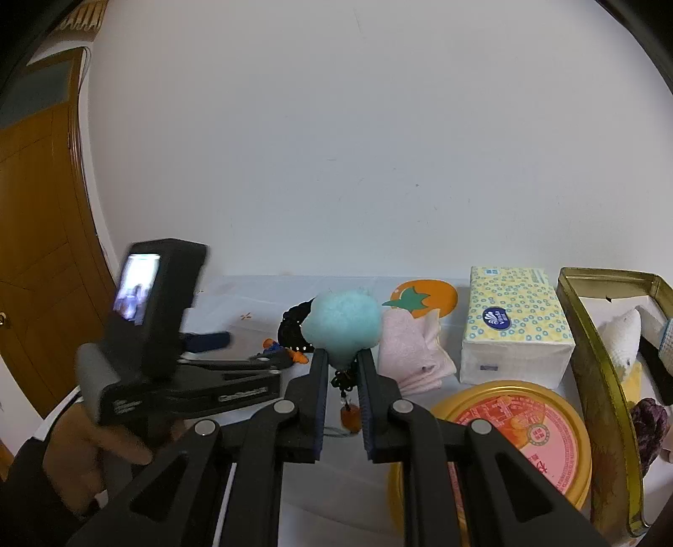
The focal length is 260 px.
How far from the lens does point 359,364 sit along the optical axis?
0.357 feet

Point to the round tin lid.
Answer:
[513,434]

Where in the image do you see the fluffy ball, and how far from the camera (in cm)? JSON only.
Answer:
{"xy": [343, 324], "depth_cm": 11.6}

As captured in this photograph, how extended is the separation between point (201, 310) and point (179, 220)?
0.253 meters

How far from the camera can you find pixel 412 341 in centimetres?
21.8

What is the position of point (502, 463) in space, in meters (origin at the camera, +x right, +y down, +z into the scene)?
(0.047, 0.050, 0.050)

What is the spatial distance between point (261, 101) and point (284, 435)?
0.399 m

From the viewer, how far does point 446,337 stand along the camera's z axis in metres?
0.230

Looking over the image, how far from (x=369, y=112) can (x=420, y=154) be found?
0.080 m

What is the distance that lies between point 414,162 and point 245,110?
26.6cm

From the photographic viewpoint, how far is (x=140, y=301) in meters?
0.098

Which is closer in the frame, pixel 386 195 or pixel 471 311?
pixel 471 311

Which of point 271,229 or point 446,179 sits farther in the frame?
point 271,229

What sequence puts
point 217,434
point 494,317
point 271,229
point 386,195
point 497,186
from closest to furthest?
point 217,434
point 494,317
point 497,186
point 386,195
point 271,229

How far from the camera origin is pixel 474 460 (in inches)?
2.08

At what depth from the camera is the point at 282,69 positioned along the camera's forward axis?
25.4 cm

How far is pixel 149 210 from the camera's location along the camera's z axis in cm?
53.0

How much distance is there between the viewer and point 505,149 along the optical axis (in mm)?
214

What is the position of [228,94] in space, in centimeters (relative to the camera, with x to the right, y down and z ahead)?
(-17.6, -31.1, 29.9)
